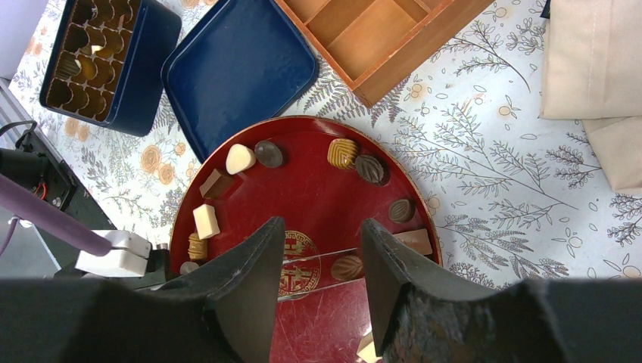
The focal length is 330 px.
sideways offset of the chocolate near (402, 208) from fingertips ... 7 centimetres right
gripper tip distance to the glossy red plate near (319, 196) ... 18 centimetres
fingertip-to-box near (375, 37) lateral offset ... 5 centimetres right
